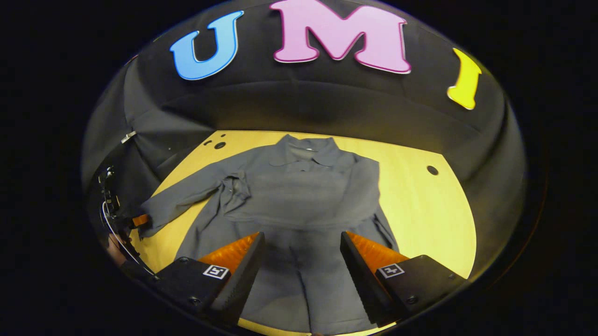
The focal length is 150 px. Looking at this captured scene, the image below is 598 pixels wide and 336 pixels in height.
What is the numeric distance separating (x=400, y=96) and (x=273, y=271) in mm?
589

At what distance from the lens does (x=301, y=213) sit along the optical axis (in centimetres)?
30.7

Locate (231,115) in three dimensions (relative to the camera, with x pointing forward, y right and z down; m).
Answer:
(0.549, -0.295, -0.273)

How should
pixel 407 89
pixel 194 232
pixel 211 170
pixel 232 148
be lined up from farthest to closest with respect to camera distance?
pixel 232 148
pixel 211 170
pixel 407 89
pixel 194 232

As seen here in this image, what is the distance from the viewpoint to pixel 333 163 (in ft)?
1.45

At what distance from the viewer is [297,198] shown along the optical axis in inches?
13.47

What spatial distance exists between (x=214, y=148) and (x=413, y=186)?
2.508ft

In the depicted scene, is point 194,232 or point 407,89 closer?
point 194,232

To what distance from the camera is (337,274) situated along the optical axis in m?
0.21

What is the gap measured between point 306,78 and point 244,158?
35.1 centimetres

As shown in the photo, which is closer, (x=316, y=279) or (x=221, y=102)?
(x=316, y=279)

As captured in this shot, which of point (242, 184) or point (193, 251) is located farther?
point (242, 184)

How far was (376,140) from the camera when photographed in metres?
0.53

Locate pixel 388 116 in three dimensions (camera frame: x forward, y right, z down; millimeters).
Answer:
(402, 296, -209)

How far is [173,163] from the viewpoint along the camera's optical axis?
2.249 feet

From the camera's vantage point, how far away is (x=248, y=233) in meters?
0.28

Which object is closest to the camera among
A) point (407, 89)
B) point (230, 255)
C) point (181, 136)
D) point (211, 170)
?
point (230, 255)

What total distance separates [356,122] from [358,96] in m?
0.12

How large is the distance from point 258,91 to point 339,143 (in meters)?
0.35

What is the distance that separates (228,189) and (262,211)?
0.11m

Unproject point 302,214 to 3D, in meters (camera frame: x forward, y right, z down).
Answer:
(0.307, 0.004, 0.103)

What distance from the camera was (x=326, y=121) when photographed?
49.9cm

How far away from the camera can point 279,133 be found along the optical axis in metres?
0.61
